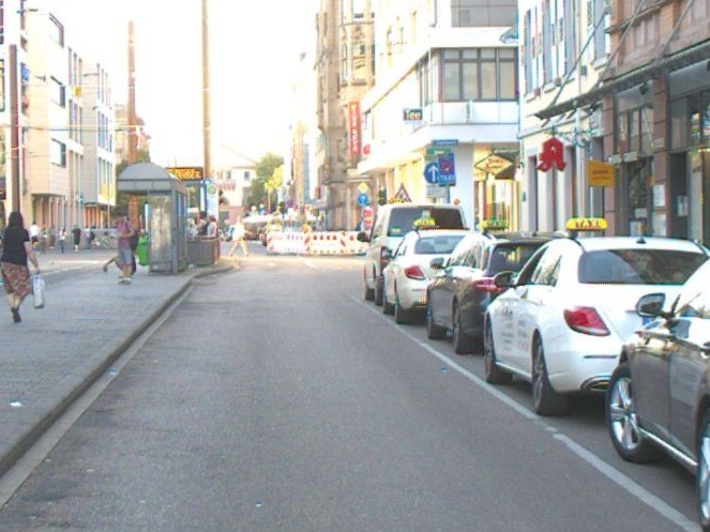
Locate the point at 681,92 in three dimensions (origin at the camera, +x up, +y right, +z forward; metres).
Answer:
(2.75, 5.43, 28.95)

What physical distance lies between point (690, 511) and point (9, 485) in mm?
3989

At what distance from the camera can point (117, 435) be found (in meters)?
12.9

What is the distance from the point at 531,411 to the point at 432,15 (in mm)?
54523

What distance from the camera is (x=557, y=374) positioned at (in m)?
14.2

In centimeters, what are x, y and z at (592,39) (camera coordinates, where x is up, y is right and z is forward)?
(431, 473, 3453)

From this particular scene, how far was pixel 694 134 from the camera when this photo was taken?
28.5 meters

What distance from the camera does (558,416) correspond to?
47.5 ft

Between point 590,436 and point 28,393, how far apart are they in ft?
15.5

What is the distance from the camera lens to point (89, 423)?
13.7m

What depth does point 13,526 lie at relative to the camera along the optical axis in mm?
9142

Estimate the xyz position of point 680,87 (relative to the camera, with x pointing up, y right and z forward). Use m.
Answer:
(2.84, 5.41, 28.94)

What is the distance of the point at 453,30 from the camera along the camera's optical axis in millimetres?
61348

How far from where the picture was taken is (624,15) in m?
34.2

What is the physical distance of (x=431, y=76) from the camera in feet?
203
